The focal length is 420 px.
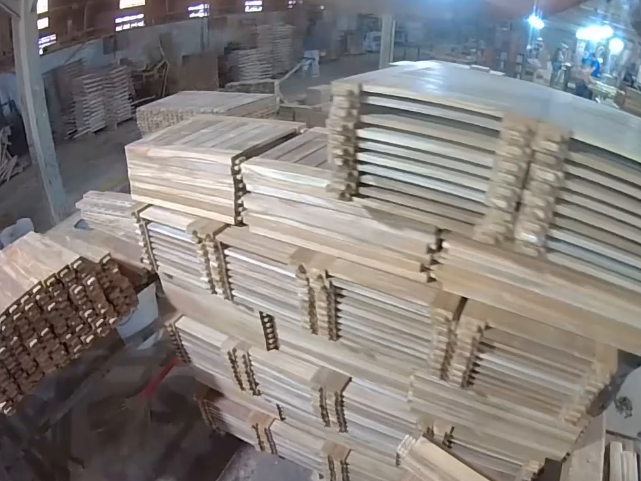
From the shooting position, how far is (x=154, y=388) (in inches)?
75.52

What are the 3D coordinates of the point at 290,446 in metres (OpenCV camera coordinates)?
(-0.130, 0.755, 1.423)

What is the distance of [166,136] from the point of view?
1.104 m

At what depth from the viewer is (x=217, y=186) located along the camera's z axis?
95.8 cm

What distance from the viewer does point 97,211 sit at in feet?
4.829

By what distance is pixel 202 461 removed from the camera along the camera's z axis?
5.560 feet

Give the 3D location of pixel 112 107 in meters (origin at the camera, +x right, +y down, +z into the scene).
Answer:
(-4.141, -2.725, 7.281)

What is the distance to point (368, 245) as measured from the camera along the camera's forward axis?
2.655 feet

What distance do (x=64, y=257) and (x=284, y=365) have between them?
0.726 meters

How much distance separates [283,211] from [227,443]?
4.463 ft

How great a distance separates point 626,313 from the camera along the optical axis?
56.8cm

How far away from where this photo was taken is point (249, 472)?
1575 millimetres

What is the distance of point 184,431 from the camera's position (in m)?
1.836

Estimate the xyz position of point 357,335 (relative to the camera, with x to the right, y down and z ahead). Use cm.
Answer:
(8.3, 21.4, 92.4)
